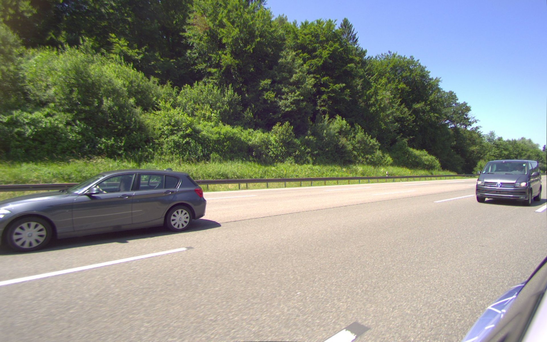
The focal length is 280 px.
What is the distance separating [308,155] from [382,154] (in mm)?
15034

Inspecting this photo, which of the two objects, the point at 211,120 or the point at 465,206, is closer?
the point at 465,206

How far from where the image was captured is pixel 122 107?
23483 millimetres

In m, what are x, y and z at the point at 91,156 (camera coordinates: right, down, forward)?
(-12.15, -0.72, 19.31)

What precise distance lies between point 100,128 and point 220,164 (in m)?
9.30

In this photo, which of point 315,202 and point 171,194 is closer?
point 171,194

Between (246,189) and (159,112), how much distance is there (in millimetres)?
11200

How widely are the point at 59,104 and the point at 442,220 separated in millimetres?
23569

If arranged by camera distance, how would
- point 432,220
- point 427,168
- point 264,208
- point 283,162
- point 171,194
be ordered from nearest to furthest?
point 171,194 < point 432,220 < point 264,208 < point 283,162 < point 427,168

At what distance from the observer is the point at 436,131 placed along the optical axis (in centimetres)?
7147

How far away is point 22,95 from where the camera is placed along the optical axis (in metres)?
20.4

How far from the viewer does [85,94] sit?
21.0 meters

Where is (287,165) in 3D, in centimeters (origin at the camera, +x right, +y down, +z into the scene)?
(186, -26, 3041)

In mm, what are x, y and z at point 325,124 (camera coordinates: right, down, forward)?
(7278, -5501, 37125)

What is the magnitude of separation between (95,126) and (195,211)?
21.0m

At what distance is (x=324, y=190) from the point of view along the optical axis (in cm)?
1928

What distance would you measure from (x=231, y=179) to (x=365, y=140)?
27.2 metres

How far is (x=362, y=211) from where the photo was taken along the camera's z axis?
32.5 ft

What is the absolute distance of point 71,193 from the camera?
5959 millimetres

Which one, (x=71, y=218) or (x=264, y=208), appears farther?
(x=264, y=208)

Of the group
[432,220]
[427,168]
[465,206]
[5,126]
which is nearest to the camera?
[432,220]

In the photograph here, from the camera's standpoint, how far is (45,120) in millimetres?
18168

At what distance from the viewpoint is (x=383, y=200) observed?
13185 millimetres
